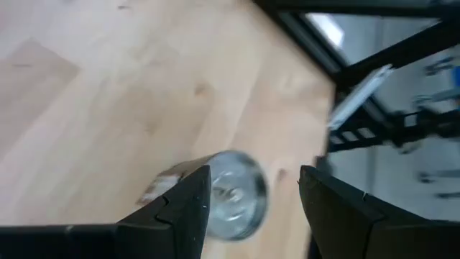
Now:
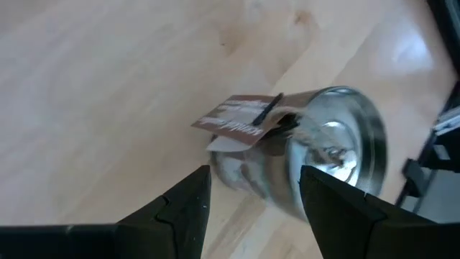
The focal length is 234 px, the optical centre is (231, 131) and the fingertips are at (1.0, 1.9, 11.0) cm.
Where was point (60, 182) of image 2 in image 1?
out of view
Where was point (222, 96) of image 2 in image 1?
[155, 167]
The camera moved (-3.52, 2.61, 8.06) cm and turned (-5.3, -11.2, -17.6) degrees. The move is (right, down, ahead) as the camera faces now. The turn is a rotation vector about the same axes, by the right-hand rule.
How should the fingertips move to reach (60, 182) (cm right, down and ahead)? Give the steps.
Match in image 1: out of view, so can't triangulate
Depth: about 13.9 cm
Right of the camera: about -10.4 cm
Down from the camera: about 3.0 cm
From the fingertips = (right, down, depth) - fingertips = (-10.4, 3.0, 13.9) - (1.0, 1.9, 11.0) = (-11.4, 1.1, 2.9) cm
Between the fingers? no
